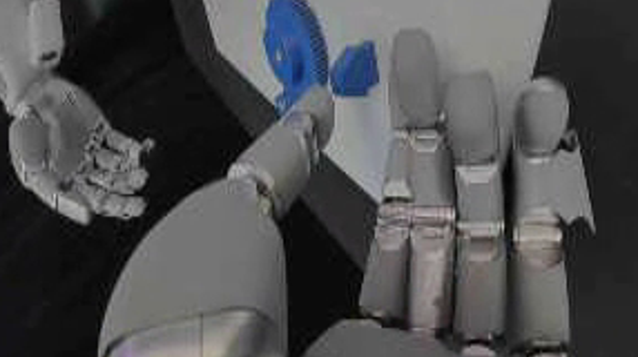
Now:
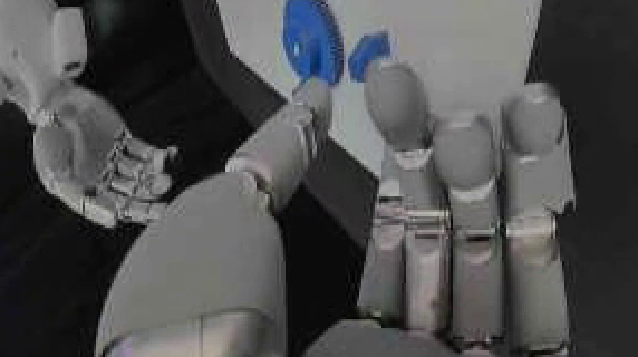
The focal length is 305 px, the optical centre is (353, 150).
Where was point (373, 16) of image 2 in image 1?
[359, 23]
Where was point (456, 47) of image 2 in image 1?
[446, 62]
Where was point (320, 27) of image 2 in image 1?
[302, 33]
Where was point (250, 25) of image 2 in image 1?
[233, 25]
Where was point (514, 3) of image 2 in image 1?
[513, 18]
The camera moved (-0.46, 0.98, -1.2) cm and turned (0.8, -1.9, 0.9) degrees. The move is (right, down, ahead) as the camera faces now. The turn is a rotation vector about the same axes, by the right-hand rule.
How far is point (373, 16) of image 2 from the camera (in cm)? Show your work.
Match in image 1: (359, 23)
Lens distortion: too large to triangulate
Estimated depth ≈ 17.0 cm
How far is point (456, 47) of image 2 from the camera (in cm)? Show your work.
Match in image 1: (446, 62)
Lens distortion: too large to triangulate
Estimated depth ≈ 13.8 cm
